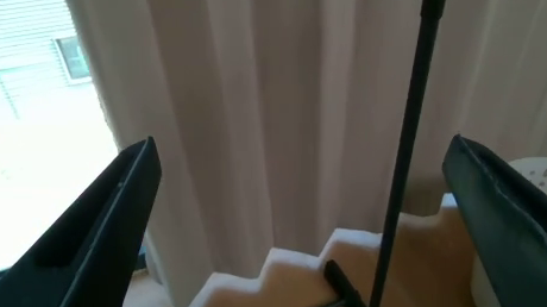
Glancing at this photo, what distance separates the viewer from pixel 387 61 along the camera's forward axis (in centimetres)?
84.1

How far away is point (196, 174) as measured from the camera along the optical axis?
806mm

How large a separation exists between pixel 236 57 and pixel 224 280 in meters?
0.618

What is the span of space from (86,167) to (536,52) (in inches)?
46.68

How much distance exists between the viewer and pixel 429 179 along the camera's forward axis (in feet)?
3.558

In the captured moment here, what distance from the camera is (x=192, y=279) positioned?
0.929 meters

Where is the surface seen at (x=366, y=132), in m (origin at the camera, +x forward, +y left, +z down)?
(0.935, -0.223, -0.051)

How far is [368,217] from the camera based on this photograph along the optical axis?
43.02 inches

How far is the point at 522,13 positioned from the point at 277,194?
708 millimetres

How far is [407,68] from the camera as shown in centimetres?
85.8

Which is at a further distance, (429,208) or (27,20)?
(429,208)

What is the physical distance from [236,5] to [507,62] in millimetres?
716

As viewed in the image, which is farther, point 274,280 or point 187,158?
point 274,280

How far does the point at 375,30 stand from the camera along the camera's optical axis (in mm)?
795

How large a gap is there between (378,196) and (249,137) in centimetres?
44.8

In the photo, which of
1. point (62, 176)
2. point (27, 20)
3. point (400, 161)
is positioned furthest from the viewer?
point (62, 176)

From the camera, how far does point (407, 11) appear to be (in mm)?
790

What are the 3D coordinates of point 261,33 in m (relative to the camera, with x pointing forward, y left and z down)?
(0.717, 0.024, -0.219)

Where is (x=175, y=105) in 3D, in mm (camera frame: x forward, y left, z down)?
(709, 179, -88)

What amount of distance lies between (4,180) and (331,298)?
0.841 metres

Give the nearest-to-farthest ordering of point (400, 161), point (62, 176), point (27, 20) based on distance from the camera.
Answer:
point (400, 161), point (27, 20), point (62, 176)

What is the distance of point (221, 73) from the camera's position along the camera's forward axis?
70.1 cm

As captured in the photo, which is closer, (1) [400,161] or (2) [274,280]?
(1) [400,161]
